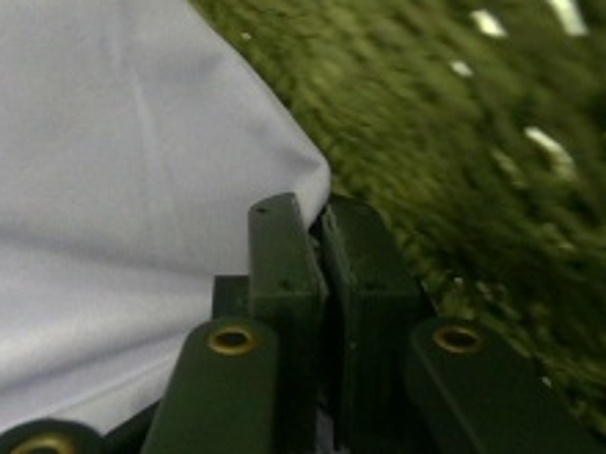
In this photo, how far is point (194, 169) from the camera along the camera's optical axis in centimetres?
11.0

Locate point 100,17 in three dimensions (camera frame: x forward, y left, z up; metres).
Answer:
(0.108, 0.038, 0.039)

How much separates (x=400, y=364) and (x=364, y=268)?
0.044ft

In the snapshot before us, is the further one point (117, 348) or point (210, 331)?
point (117, 348)

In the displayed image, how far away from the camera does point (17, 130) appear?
0.108m

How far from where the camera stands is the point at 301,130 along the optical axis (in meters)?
0.108

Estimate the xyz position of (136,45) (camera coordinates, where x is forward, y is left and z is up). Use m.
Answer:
(0.107, 0.031, 0.034)

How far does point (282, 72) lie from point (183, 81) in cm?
2.3

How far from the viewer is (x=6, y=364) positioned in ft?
0.346

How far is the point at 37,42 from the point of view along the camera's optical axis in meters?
0.108

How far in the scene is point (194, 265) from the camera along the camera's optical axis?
0.112 m

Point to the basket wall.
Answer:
(568, 149)

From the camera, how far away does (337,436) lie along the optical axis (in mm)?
83

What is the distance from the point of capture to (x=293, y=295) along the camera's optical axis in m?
0.079

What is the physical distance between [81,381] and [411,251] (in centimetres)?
6.5

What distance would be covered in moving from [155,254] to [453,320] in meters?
0.058

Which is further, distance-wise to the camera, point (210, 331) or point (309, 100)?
point (309, 100)
